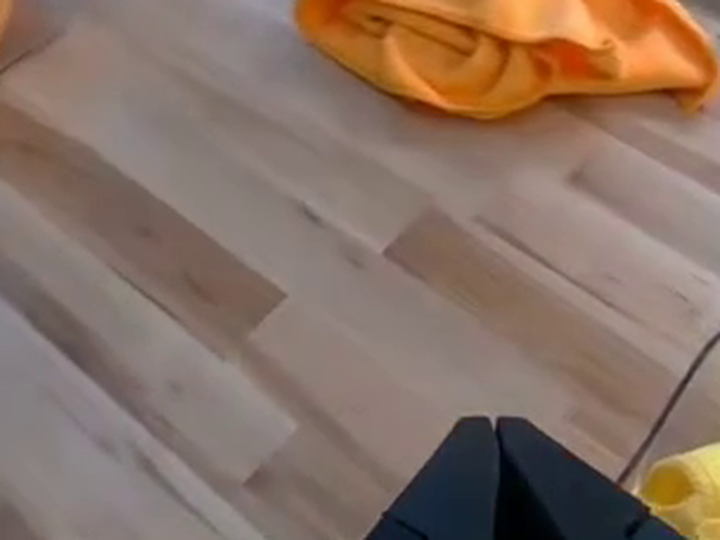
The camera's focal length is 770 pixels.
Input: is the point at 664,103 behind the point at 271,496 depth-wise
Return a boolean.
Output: true
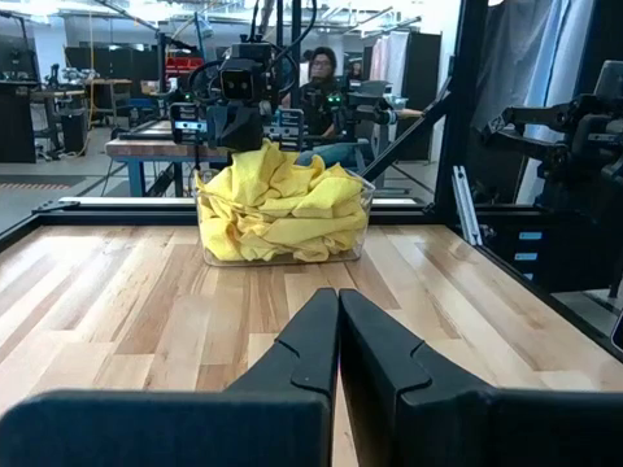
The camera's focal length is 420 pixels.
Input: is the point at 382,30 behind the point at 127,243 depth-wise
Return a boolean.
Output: true
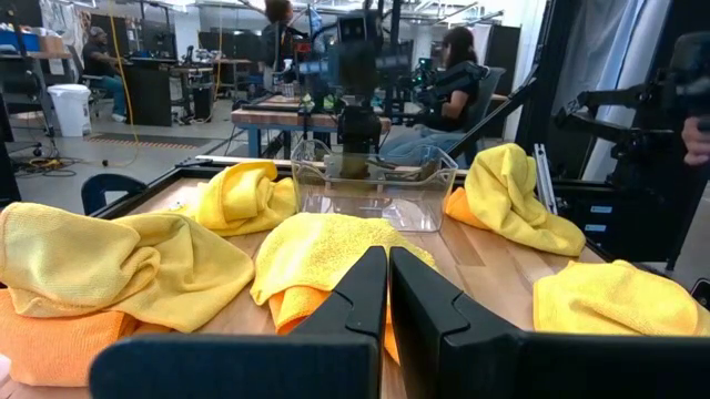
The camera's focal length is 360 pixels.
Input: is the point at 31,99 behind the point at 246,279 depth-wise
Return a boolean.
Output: true
